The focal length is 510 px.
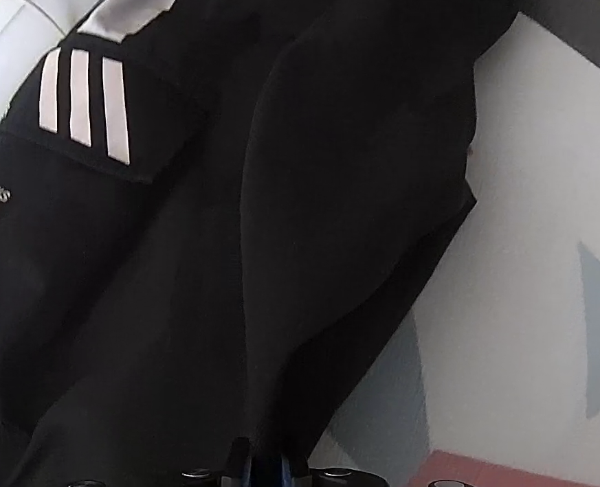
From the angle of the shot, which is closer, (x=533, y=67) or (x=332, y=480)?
(x=332, y=480)

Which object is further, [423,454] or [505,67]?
[505,67]

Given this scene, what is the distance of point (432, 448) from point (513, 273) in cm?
6.9

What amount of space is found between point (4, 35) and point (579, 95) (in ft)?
1.677

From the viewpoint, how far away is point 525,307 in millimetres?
165

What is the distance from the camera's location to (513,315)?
6.51 inches

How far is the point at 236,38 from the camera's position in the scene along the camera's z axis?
0.237 m

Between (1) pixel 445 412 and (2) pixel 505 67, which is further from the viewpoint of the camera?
(2) pixel 505 67

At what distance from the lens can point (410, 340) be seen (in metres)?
0.179

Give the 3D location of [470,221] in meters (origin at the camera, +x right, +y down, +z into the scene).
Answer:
(0.066, -0.010, 0.189)

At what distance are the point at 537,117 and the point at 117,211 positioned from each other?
0.187 metres

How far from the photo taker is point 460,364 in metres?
0.166

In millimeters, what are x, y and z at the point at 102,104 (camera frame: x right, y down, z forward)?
(-91, -68, 220)

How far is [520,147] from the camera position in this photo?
0.633 ft

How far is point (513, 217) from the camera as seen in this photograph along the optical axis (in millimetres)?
181

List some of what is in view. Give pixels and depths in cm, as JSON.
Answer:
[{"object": "white table", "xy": [596, 178], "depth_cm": 17.1}]

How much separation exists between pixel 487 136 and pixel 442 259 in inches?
2.38

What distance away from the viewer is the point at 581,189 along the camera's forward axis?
17.3cm
